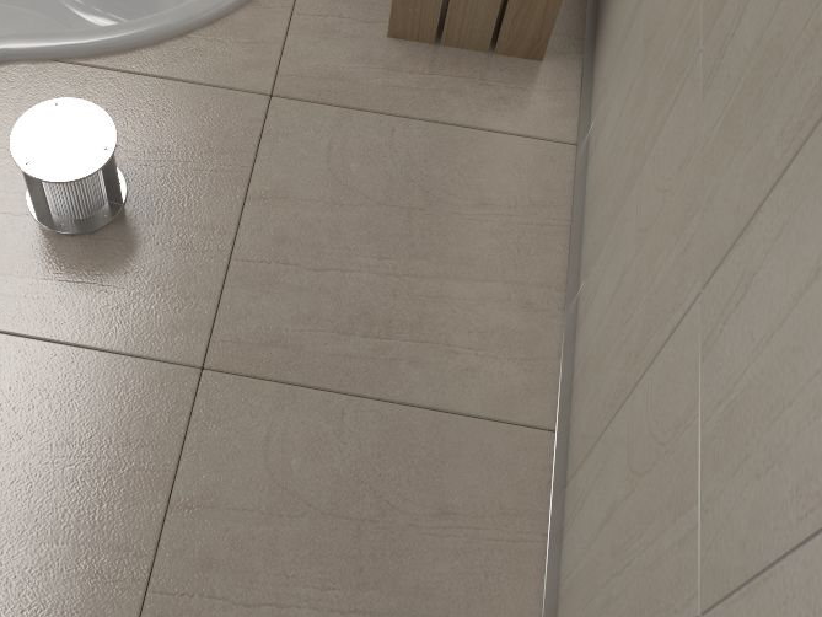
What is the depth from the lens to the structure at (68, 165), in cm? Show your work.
Edge pixels: (67, 97), (67, 233)
Actual size parallel to the image plane ≈ 19.8 cm
Apparent size = 233 − 97 = 136 px
Focal length ≈ 1090 px
Depth = focal length × actual size / apparent size = 1090 × 19.8 / 136 = 158.7 cm
